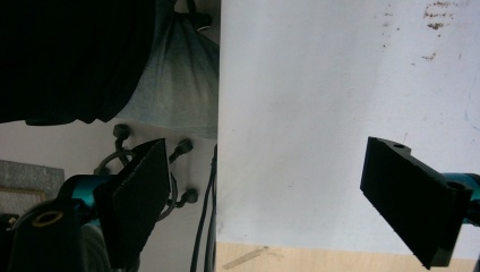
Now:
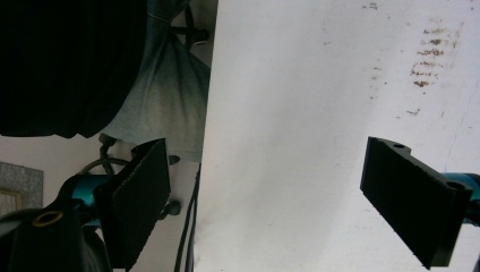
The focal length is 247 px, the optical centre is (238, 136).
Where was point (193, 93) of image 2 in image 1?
[204, 69]
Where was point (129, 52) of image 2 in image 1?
[140, 30]
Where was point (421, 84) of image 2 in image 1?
[436, 26]
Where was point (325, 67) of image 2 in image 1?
[335, 19]
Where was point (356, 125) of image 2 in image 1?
[370, 76]
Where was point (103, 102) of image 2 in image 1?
[119, 82]
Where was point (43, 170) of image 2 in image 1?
[63, 168]
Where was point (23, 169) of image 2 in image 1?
[44, 169]
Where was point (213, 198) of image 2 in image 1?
[234, 164]
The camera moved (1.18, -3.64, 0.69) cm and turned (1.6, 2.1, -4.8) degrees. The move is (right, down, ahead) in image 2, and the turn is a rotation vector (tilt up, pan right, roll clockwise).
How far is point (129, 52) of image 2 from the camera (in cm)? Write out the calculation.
Match in image 1: (140, 30)
Lens distortion: small
Corrected for the turn = (140, 30) rotated by (-1.6, -2.1, 4.8) degrees = (140, 28)
Shift in y = 28 - 52 = -24 px
Pixels from centre = 28 - 136 = -108 px
Depth = (focal length * move down - pixels from centre * move ahead) / shift = (247 * (-3.64) - (-108) * 0.69) / (-24) = (-899.08 - (-74.52)) / (-24) = -824.56 / (-24) = 34.4 cm
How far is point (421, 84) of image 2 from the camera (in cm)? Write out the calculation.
Match in image 1: (436, 26)
Lens distortion: small
Corrected for the turn = (436, 26) rotated by (-1.6, -2.1, 4.8) degrees = (427, 53)
Shift in y = 53 - 84 = -31 px
Pixels from centre = 53 - 136 = -83 px
Depth = (focal length * move down - pixels from centre * move ahead) / shift = (247 * (-3.64) - (-83) * 0.69) / (-31) = (-899.08 - (-57.27)) / (-31) = -841.81 / (-31) = 27.2 cm
